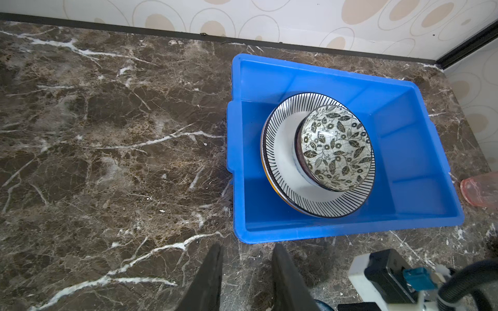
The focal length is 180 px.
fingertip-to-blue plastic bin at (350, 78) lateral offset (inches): right 7
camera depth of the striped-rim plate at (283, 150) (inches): 12
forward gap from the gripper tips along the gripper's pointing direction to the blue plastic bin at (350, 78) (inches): 10
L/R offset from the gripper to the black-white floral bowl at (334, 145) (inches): right 6
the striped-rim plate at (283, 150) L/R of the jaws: right
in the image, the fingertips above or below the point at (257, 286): above
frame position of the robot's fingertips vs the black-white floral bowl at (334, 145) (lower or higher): lower
